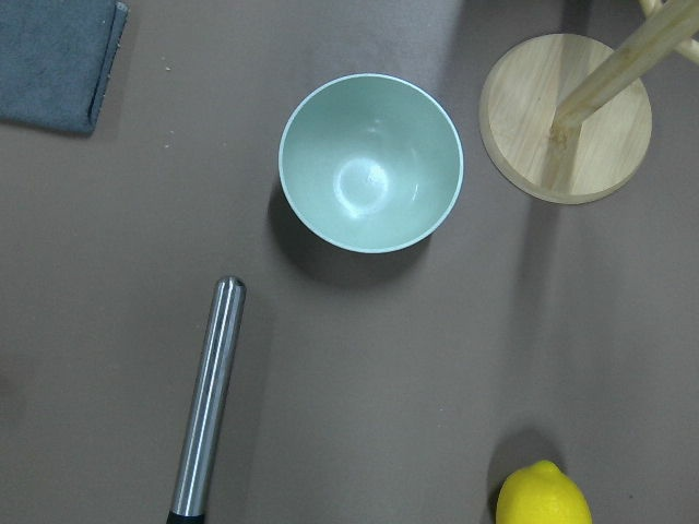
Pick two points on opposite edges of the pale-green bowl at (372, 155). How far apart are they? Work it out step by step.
True size ~ 13.3 cm
Opposite edges: (279, 163), (463, 163)
Size in pixels = 463 - 279 = 184 px
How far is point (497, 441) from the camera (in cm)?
39.6
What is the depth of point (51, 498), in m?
0.372
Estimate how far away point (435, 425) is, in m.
0.395
